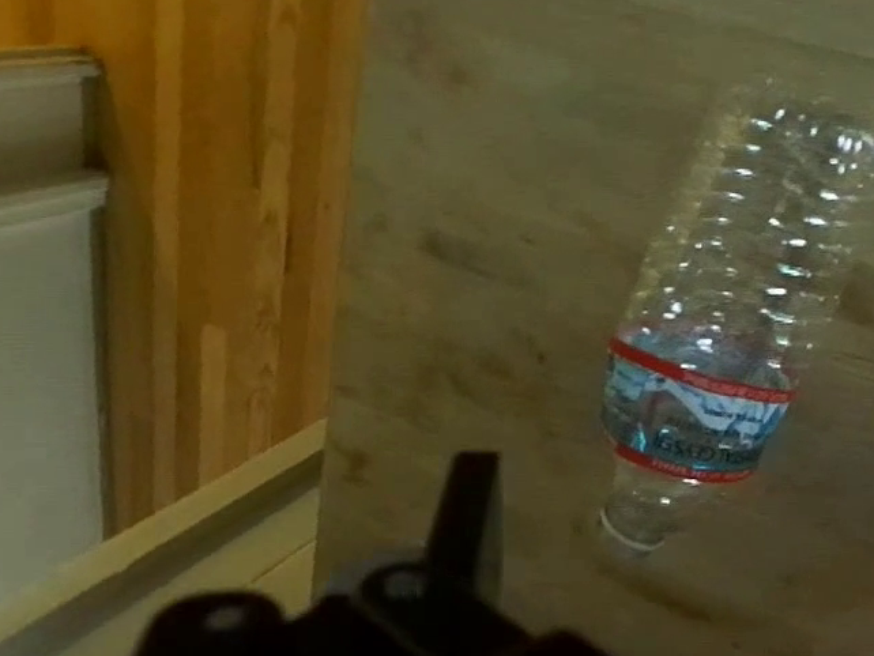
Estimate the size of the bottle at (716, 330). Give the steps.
Real size ≈ 18.4 cm
Endpoints: (616, 545), (823, 104)
Size in pixels = √((823 − 616)² + (545 − 104)²) = 487 px
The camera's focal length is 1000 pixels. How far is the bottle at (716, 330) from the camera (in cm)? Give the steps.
Depth = focal length × real size ÷ size in pixels = 1000 × 18.4 ÷ 487 = 37.8 cm
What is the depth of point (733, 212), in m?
0.35
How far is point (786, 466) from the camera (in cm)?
41.1
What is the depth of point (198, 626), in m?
0.10
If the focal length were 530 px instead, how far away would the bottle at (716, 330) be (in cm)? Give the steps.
Depth = focal length × real size ÷ size in pixels = 530 × 18.4 ÷ 487 = 20.0 cm
